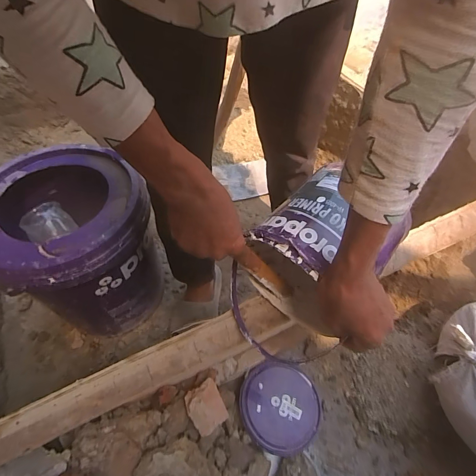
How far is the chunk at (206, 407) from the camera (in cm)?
58.5
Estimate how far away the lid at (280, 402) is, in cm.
66.3
